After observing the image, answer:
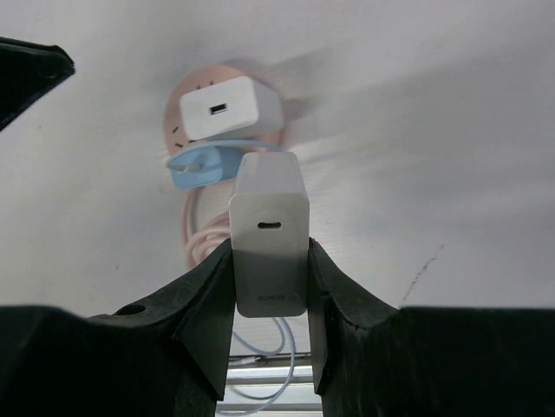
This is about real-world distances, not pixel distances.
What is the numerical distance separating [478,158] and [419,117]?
53mm

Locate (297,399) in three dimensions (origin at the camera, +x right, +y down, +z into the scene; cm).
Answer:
(1.2, 18.7, 33.0)

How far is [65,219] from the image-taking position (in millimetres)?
387

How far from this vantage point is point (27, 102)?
0.196 m

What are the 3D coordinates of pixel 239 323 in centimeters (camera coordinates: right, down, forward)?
(-4.4, 11.6, 33.8)

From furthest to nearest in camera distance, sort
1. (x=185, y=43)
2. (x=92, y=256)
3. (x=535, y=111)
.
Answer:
1. (x=92, y=256)
2. (x=185, y=43)
3. (x=535, y=111)

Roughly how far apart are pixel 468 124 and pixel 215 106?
186 millimetres

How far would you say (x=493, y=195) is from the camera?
0.838ft

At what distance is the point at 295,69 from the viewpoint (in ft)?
0.936

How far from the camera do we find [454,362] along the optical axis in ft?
0.099

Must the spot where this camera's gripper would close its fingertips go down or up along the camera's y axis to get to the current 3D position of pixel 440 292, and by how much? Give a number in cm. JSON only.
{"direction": "down", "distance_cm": 5.1}

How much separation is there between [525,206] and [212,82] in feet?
0.859

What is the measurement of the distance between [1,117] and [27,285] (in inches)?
12.56

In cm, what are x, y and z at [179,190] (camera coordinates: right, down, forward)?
(-10.3, -1.6, 33.6)

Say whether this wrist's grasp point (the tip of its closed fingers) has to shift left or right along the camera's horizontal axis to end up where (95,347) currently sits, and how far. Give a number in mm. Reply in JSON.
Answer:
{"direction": "left", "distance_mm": 20}

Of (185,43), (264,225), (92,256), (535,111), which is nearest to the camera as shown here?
(264,225)

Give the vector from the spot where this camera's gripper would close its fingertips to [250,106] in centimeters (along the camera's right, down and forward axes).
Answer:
(-1.6, -8.2, 6.6)

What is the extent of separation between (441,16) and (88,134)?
34.9cm

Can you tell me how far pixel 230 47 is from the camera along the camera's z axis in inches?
11.79

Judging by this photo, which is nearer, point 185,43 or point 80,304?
point 185,43

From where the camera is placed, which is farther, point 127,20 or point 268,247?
point 127,20

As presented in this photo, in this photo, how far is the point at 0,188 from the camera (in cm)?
41.1

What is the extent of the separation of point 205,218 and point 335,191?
13.0 cm

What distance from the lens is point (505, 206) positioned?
254 mm

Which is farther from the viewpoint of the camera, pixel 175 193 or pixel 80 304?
pixel 80 304

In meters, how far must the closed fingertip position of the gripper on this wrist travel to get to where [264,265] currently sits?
0.022

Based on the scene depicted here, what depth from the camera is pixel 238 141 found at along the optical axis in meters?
0.250
